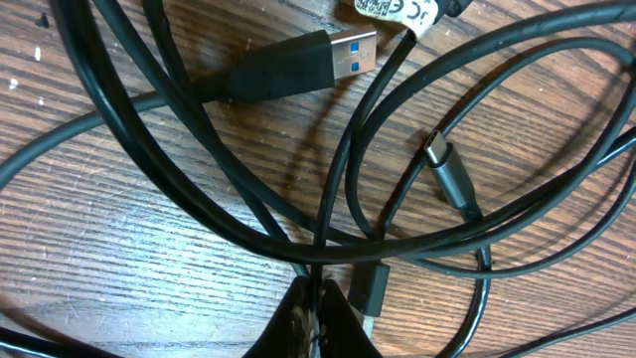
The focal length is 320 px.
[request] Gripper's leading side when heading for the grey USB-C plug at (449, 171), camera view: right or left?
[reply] Right.
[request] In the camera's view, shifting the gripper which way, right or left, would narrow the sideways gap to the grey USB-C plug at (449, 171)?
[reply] Right.
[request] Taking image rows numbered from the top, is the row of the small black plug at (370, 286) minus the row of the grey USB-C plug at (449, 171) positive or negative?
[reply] Positive.
